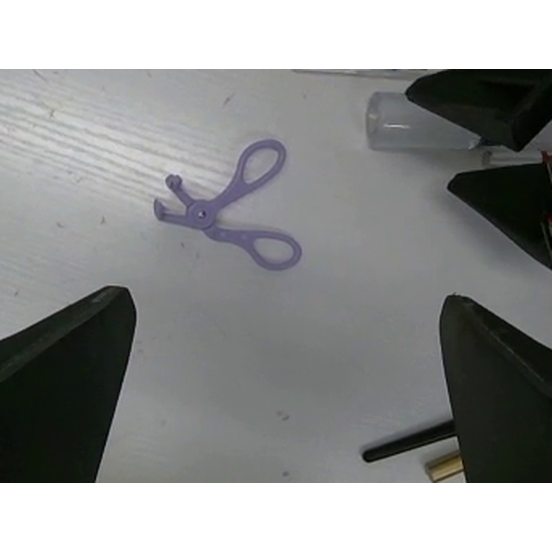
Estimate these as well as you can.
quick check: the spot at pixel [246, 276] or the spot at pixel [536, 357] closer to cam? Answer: The spot at pixel [536, 357].
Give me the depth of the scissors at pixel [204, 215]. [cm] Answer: Estimated at 39.9 cm.
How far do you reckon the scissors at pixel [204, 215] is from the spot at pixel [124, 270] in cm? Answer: Best guess: 6.2 cm.
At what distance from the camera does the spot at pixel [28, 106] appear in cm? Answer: 38.8 cm.
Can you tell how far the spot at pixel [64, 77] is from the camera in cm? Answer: It's roughly 38.9 cm from the lens.
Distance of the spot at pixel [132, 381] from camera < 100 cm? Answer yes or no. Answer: Yes
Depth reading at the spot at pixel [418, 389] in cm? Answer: I'd estimate 44.2 cm.
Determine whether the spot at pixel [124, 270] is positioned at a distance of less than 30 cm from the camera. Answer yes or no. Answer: No
